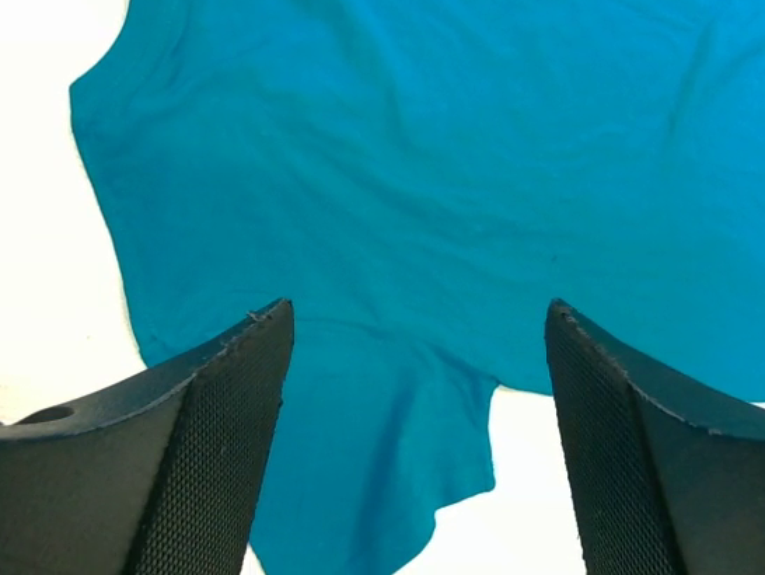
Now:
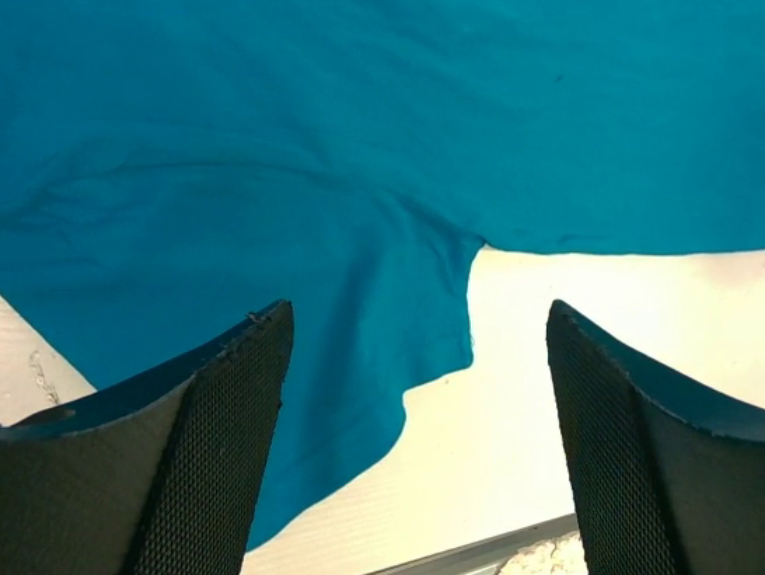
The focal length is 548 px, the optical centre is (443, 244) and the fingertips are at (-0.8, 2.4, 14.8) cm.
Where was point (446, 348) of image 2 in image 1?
[472, 472]
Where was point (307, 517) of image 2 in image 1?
out of view
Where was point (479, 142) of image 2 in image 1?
[492, 306]
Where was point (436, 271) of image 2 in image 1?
[461, 405]
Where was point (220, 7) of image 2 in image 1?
[312, 221]
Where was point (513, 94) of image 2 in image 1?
[517, 271]
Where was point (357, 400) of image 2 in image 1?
[396, 507]
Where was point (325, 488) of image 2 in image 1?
out of view
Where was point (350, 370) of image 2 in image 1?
[392, 481]
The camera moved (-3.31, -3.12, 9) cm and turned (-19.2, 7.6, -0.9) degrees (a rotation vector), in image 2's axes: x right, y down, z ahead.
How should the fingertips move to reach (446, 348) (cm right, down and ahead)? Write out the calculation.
Match in image 1: (472, 472)
Lens distortion: small
With the camera's turn undone = (472, 472) rotated by (19.2, -7.6, 0.9) degrees = (397, 276)
Shift in y = 276 − 348 = -72 px
Pixels from centre = 276 − 244 = 32 px
Depth = (focal length × move down − pixels from centre × move ahead) ÷ shift = (548 × (-3.12) − 32 × 9) ÷ (-72) = (-1709.76 − 288) ÷ (-72) = -1997.76 ÷ (-72) = 27.7 cm
Right of the camera = (x − centre x) × depth ÷ focal length = (446 − 443) × 27.7 ÷ 548 = 0.2 cm
Down from the camera = (y − centre y) × depth ÷ focal length = (348 − 244) × 27.7 ÷ 548 = 5.3 cm
From the fingertips = (right, down, depth) − fingertips = (0.2, 5.3, 27.7) − (-0.8, 2.4, 14.8) = (1.0, 2.9, 12.9) cm
Between the fingers? no
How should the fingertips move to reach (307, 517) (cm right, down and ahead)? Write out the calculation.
Match in image 1: out of view, so can't triangulate
Estimated depth ≈ 26.5 cm
Right of the camera = (x − centre x) × depth ÷ focal length = (307 − 443) × 26.5 ÷ 548 = -6.6 cm
Down from the camera = (y − centre y) × depth ÷ focal length = (517 − 244) × 26.5 ÷ 548 = 13.2 cm
From the fingertips = (right, down, depth) − fingertips = (-6.6, 13.2, 26.5) − (-0.8, 2.4, 14.8) = (-5.8, 10.8, 11.7) cm
Between the fingers? no
